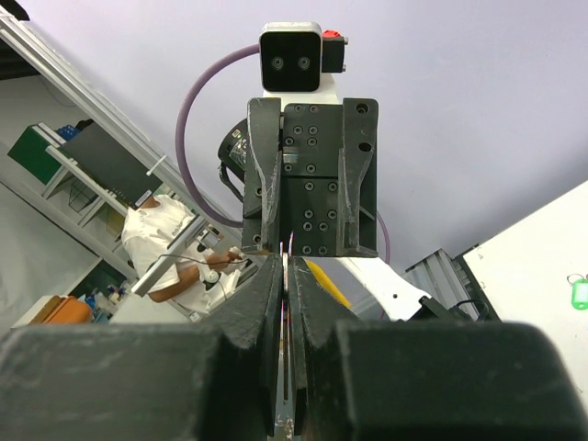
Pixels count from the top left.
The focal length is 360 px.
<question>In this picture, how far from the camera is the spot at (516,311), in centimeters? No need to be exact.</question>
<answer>about 55 cm</answer>
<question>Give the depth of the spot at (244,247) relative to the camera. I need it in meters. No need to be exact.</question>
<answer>about 0.22 m</answer>
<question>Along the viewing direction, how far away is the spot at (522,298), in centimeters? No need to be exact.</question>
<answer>about 56 cm</answer>
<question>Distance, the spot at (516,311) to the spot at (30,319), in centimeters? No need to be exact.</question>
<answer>about 244 cm</answer>
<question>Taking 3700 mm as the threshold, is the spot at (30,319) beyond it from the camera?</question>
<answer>no</answer>
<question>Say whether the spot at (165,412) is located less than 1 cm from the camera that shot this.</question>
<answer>no</answer>
